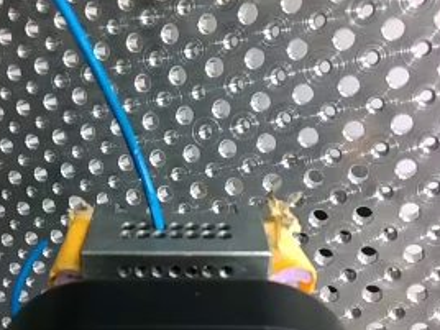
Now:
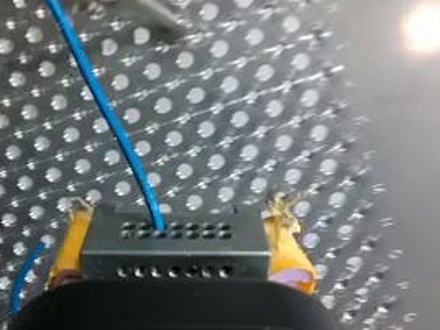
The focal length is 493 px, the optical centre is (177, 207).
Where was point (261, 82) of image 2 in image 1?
out of view
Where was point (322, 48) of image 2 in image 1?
out of view
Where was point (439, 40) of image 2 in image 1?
out of view
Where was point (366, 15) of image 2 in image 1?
out of view
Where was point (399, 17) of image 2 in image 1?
out of view
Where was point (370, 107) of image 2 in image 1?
out of view
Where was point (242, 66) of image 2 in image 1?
out of view
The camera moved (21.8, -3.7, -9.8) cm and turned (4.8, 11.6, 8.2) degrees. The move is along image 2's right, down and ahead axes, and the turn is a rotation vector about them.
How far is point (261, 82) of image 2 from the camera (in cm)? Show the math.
In image 1: out of view, so can't triangulate
Depth ≈ 28.9 cm
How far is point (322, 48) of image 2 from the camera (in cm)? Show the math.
In image 1: out of view, so can't triangulate
Depth ≈ 28.8 cm
